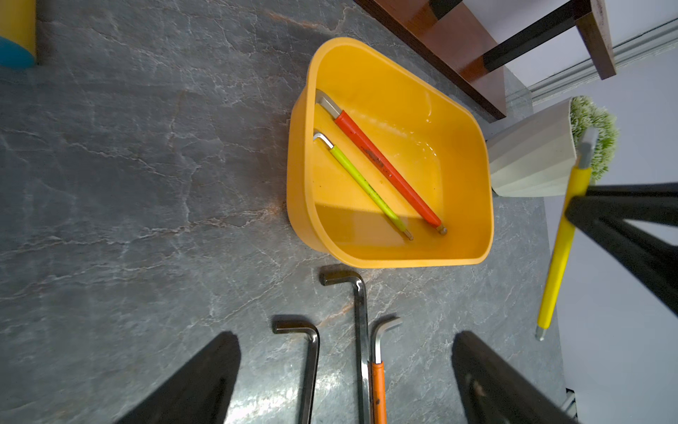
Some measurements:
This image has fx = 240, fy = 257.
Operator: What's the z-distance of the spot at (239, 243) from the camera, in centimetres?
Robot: 18.0
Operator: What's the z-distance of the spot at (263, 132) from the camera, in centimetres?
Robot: 20.1
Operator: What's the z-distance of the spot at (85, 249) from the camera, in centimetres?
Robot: 13.4
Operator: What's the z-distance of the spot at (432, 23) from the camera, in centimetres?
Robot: 35.1
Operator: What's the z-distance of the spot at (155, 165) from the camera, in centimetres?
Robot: 15.7
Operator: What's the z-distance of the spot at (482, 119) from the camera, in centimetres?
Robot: 44.6
